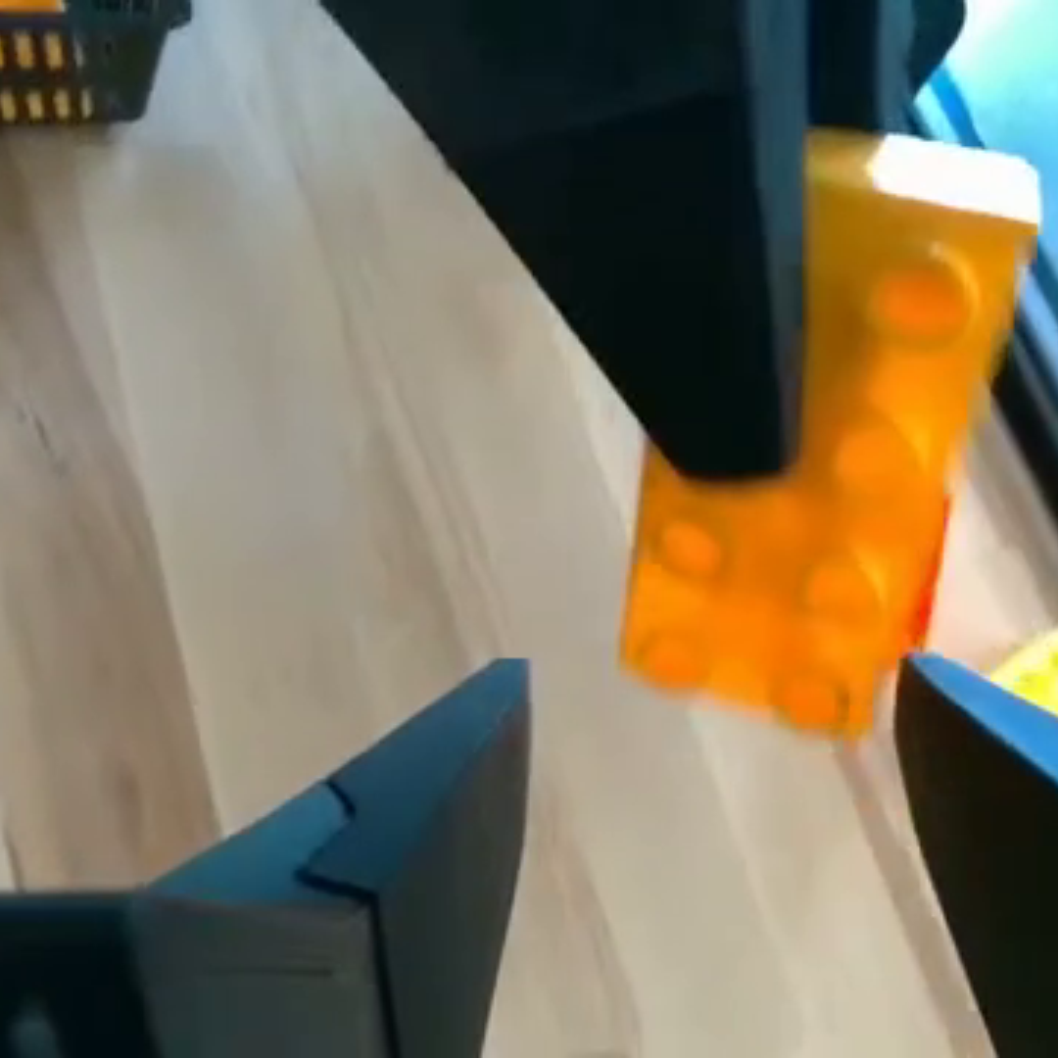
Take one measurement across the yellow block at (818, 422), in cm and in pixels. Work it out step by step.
Real size ≈ 6.1 cm
Edges: (738, 700), (902, 136)
Size in the image = √((902 − 738)² + (700 − 136)²) = 587 px
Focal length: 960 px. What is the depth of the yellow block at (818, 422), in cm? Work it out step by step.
Distance from the camera = focal length × real size / size in the image = 960 × 6.1 / 587 = 10.0 cm
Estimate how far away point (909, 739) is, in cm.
10.1
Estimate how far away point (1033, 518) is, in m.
0.384
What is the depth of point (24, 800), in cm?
22.3
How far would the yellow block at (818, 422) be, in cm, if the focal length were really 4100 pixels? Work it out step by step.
Distance from the camera = focal length × real size / size in the image = 4100 × 6.1 / 587 = 42.6 cm
